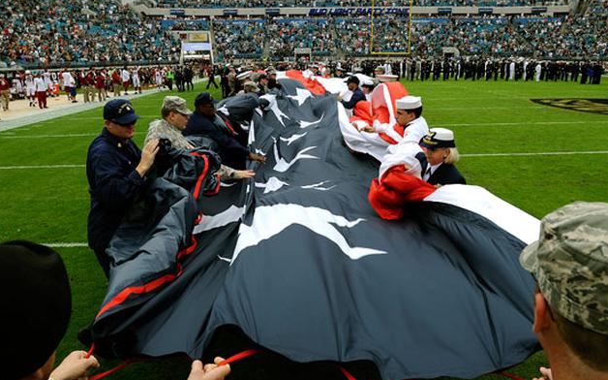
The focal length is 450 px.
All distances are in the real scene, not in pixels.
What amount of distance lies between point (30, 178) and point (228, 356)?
7477 mm

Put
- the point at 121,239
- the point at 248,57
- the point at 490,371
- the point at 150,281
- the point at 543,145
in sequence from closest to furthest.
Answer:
1. the point at 490,371
2. the point at 150,281
3. the point at 121,239
4. the point at 543,145
5. the point at 248,57

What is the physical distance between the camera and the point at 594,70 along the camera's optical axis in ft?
86.8

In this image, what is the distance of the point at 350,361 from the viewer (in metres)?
2.16

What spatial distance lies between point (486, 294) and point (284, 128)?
5.78 meters

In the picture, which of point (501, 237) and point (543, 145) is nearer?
point (501, 237)

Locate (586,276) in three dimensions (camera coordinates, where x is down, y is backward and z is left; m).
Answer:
(0.18, -0.93, -0.60)

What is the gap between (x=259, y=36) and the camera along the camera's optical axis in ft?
184

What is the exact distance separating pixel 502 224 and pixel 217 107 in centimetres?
598

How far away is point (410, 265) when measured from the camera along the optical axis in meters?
2.77

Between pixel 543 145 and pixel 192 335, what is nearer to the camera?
pixel 192 335

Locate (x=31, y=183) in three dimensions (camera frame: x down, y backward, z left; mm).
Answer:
(-130, -8444, 5046)

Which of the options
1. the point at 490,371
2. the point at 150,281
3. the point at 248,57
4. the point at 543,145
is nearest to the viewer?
the point at 490,371

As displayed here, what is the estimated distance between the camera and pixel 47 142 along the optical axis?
12.3m

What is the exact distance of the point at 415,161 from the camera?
3.33m

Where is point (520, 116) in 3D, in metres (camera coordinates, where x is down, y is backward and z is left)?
(-2.37, -14.11, -6.99)

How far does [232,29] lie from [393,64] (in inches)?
1042

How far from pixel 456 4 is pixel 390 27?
34.3 feet

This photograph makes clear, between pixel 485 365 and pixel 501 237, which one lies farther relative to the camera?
pixel 501 237

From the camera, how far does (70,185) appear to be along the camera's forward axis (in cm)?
822

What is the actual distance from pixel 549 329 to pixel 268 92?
9.92m

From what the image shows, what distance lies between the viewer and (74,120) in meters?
16.4

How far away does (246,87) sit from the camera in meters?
9.87
